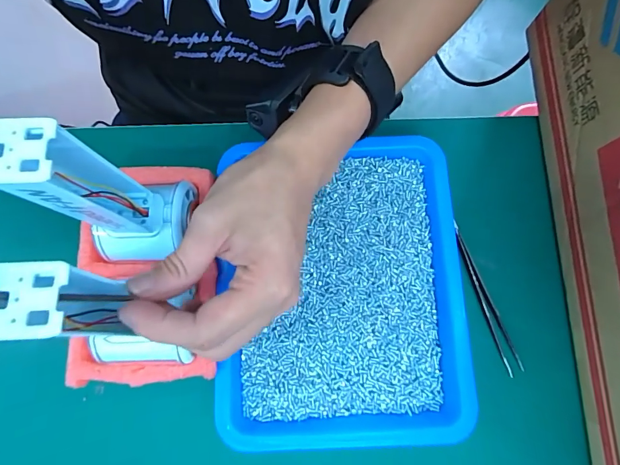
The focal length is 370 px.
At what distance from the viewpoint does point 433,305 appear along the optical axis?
27.1 centimetres

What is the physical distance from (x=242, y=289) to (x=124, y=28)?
0.722ft

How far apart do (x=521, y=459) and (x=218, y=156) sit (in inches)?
12.09

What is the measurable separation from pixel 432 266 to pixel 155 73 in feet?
1.012

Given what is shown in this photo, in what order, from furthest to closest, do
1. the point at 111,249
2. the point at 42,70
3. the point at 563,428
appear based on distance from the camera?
the point at 42,70 > the point at 563,428 > the point at 111,249

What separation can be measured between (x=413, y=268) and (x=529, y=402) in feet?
0.415

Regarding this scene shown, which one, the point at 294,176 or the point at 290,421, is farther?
the point at 290,421

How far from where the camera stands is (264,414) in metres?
0.253

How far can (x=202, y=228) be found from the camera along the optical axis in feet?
0.567

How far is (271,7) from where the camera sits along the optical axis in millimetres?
247

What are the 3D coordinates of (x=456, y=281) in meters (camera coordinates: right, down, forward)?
(0.104, 0.035, 0.261)

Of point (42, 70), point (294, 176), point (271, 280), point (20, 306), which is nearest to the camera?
point (20, 306)

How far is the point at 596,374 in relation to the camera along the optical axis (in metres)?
0.252

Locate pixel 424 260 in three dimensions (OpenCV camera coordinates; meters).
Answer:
(0.087, 0.021, 0.277)

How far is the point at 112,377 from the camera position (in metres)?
0.230

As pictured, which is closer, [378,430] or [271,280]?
[271,280]

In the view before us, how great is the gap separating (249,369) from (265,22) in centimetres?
24.8

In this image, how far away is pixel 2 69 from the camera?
532 millimetres

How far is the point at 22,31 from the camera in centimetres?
54.7

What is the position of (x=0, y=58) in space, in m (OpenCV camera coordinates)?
(-0.453, -0.254, 0.529)

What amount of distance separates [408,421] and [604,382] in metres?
0.130

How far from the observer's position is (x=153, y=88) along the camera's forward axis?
1.192 ft

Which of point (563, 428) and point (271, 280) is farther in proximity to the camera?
point (563, 428)
